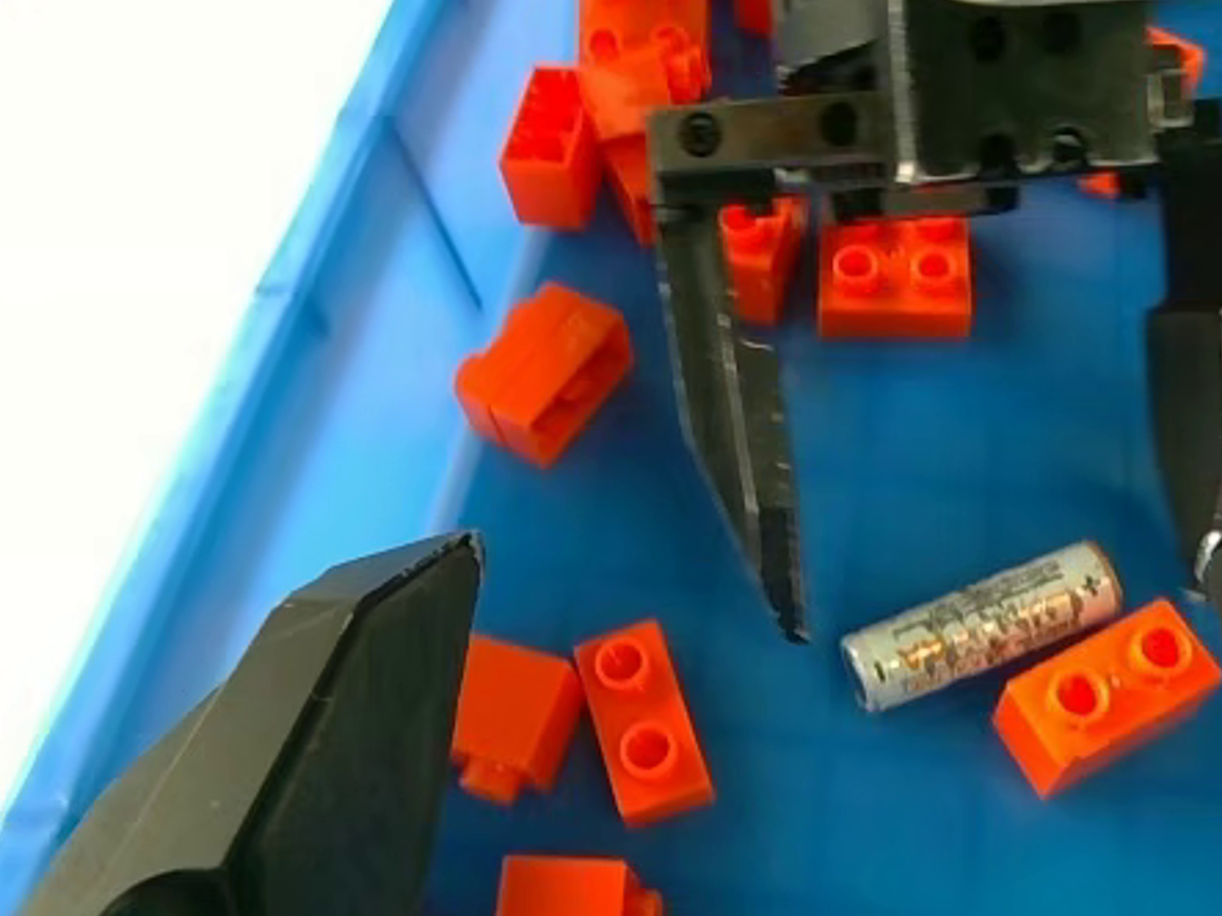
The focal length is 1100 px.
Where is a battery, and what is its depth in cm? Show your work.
Position in the image: (1066, 594)
Opposite edges: (853, 678), (1112, 574)
Size in pixels = √((1112 − 853)² + (678 − 574)²) = 279 px
Actual size ≈ 4.6 cm
Distance from the camera = focal length × actual size / size in pixels = 1100 × 4.6 / 279 = 18.1 cm
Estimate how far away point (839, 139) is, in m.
0.150
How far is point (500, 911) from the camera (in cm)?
15.7
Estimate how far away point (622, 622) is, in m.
0.193
